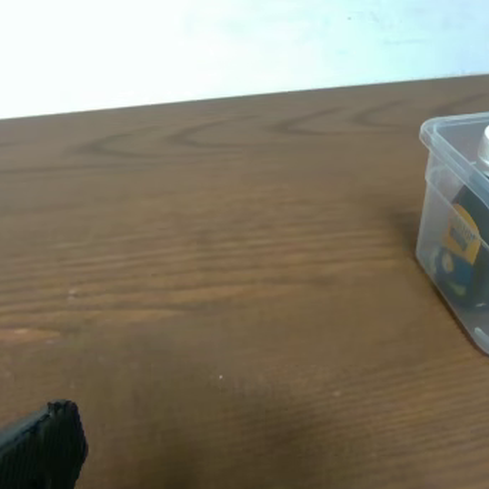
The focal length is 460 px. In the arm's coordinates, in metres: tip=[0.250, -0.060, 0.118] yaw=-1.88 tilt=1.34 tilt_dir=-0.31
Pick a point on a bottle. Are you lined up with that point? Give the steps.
Bottle: at (469, 271)
Going straight down, the gripper lands: below the image
Error right in the image ≈ 0.106 m
Error up in the image ≈ 0.149 m
Image right, in the arm's axes = (cos(yaw), sin(yaw)) = (cos(-1.88), sin(-1.88)) = (-0.304, -0.953)
Image up, in the arm's axes = (-sin(yaw), cos(yaw)) = (0.953, -0.304)
Move = error right · image right + error up · image up = 0.106 · (-0.304, -0.953) + 0.149 · (0.953, -0.304) = (0.110, -0.146) m
Target = tip + move = (0.250, -0.060) + (0.110, -0.146) = (0.360, -0.206) m
Length of the move = √(0.110² + (-0.146)²) = 0.183 m
Lined up (within 0.02 m)? 0.183 ≥ 0.02, so no
